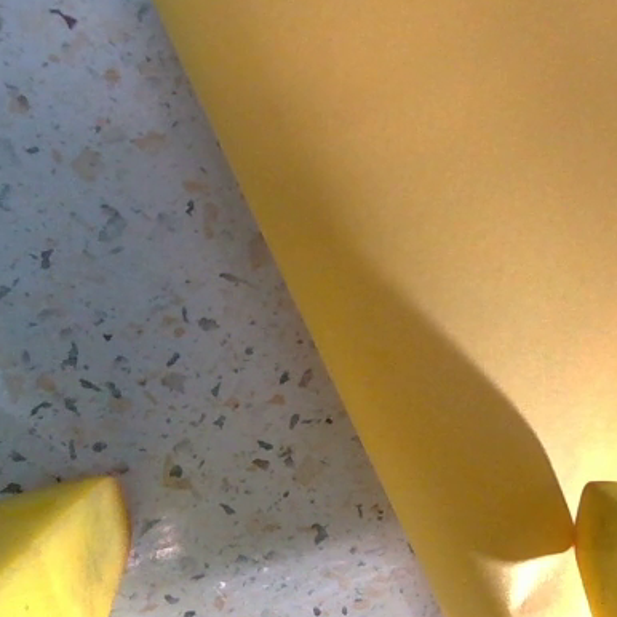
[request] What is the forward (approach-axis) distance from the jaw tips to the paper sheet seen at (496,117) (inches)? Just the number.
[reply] 1.0
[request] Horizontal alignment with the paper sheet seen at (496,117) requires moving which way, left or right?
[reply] right
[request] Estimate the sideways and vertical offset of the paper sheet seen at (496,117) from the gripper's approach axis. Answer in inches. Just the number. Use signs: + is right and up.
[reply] [0.8, 2.1]
